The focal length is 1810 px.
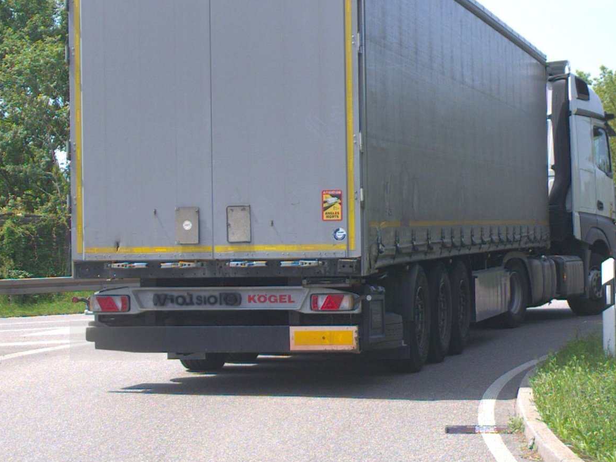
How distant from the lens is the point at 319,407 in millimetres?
14270

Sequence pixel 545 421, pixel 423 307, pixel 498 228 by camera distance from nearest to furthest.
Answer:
pixel 545 421
pixel 423 307
pixel 498 228

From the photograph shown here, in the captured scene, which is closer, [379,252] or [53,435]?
[53,435]

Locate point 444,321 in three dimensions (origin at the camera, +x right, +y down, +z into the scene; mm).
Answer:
(1348, 886, 17868)

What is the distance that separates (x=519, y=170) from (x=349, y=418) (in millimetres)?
9579

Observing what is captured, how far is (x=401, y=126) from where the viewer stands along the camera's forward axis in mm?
15126

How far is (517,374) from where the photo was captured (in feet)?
57.3

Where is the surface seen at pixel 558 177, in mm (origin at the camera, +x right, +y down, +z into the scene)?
(3859, -810, 27828)

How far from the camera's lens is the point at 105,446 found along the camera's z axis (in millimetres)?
11842

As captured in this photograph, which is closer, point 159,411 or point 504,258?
point 159,411

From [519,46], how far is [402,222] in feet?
29.5

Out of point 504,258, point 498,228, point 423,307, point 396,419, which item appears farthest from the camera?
point 504,258

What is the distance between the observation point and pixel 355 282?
1456 cm

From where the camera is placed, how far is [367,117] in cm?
1454

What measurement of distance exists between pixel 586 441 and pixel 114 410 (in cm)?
447

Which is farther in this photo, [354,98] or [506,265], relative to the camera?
[506,265]

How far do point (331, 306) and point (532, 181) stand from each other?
10.0m

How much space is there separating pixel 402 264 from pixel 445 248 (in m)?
2.38

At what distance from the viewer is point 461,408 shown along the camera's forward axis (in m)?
14.3

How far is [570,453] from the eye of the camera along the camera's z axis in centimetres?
1084

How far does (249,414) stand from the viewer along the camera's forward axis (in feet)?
45.0

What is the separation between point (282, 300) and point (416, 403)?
1.38m

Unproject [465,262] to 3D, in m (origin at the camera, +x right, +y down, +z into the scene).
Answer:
(1.72, 0.34, 19.70)
